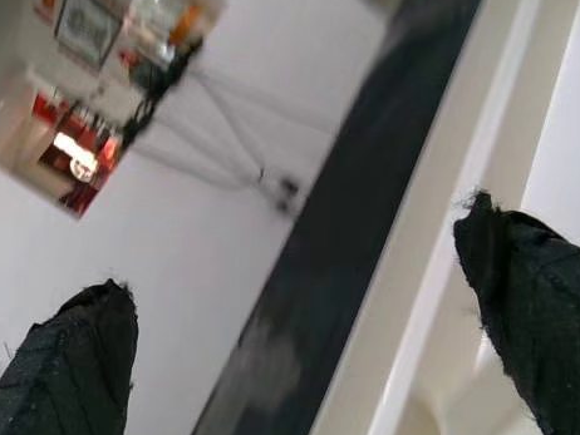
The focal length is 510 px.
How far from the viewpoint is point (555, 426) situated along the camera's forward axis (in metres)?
0.079

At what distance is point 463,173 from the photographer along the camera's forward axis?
0.945 feet

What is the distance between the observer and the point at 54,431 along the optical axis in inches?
2.58

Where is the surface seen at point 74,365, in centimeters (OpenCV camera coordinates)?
(-3.3, 2.2, 7.4)

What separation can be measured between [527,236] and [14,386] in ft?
0.273

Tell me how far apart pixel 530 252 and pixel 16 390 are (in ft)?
0.261

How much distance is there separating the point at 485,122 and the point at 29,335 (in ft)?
0.921

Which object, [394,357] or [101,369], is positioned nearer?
[101,369]

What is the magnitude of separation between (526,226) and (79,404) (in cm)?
7.9

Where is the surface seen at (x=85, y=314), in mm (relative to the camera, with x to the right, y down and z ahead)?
(-35, 17, 84)

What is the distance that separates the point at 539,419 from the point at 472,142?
0.235 m

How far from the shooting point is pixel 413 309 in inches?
9.84

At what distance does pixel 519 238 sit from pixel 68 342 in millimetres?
75

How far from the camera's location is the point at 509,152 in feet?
0.948

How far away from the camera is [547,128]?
0.287 metres

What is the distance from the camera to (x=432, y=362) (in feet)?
0.801

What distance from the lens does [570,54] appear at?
0.304m

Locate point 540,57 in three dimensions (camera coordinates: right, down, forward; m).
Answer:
(0.147, -0.095, 0.313)

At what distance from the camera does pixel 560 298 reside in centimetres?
7.4
